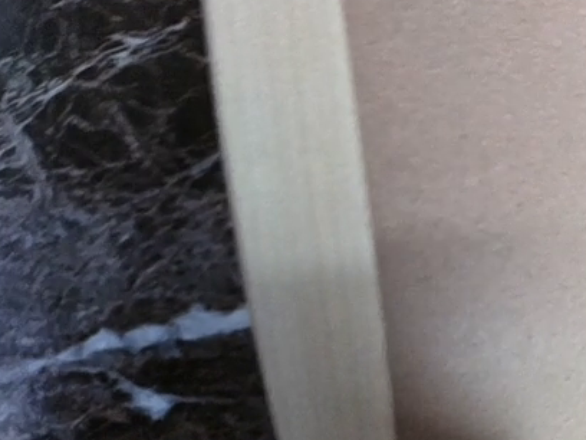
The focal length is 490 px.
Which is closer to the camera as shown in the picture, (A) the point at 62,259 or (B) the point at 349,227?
(B) the point at 349,227

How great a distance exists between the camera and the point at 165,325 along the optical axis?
0.089 meters

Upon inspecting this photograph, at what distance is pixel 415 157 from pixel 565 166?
3.0cm

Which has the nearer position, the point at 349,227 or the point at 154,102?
the point at 349,227

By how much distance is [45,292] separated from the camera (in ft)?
0.277

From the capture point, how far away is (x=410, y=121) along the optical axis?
0.076 metres

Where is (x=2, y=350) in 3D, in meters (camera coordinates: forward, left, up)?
(0.084, 0.058, -0.024)

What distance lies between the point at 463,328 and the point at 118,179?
6.7 cm

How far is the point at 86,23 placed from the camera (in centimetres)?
8.0

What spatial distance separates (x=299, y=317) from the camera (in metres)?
0.063

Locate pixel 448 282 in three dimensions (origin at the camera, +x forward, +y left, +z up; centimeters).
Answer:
(8.0, -2.6, -1.0)

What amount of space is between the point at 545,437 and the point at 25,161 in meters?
0.118

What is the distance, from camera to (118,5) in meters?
0.081

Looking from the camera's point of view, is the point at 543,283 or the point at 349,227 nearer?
the point at 349,227

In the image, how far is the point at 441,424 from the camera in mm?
84

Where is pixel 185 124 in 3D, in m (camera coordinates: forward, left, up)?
(0.086, 0.019, 0.017)

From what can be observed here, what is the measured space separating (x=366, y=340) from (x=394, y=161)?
0.093 feet

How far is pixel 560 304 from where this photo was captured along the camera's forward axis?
0.275 ft

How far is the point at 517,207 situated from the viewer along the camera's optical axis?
0.263ft

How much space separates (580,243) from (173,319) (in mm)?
79
